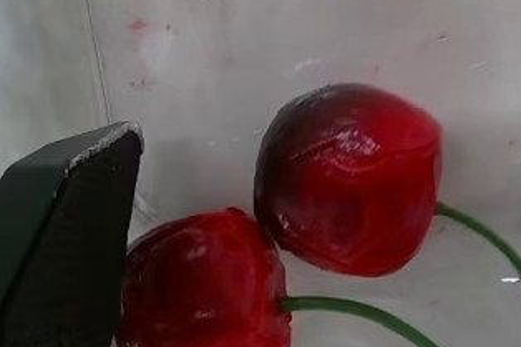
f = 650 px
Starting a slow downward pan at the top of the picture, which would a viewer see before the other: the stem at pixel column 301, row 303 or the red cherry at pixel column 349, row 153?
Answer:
The red cherry.
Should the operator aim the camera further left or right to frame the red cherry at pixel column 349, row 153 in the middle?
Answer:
Right.
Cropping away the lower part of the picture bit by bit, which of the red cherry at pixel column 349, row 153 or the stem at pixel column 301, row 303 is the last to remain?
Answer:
The red cherry.
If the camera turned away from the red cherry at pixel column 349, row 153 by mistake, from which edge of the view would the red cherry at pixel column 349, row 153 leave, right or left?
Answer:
Right.
